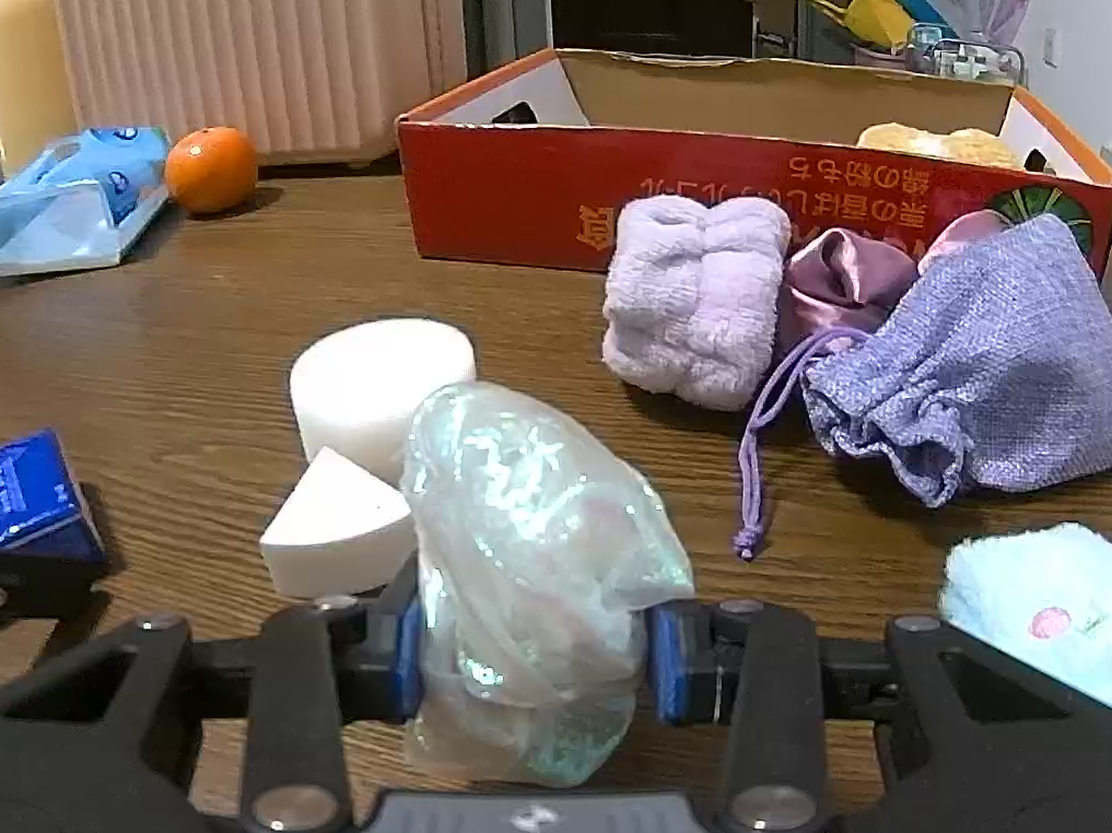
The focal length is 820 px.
**Question:** Looking at the gripper camera image, is the fluffy lilac towel at [695, 301] narrower than 0.8 inches? (yes/no)
**Answer:** no

**Question:** Compared with the fluffy lilac towel at [695, 301], which side is the lavender drawstring bag at [991, 355] on in the image, left or right?
**Answer:** right

**Question:** Toward which side of the frame must the crinkly iridescent plastic bag at [537, 552] be moved to get to the shiny purple satin pouch? Say left or right.
**Answer:** right

**Question:** To be at the crinkly iridescent plastic bag at [537, 552], must the lavender drawstring bag at [991, 355] go farther from the camera or closer to it?
**Answer:** closer

**Question:** Which is it for the crinkly iridescent plastic bag at [537, 552] to reach the fluffy lilac towel at [695, 301]: farther from the camera, or closer to it?
**Answer:** farther

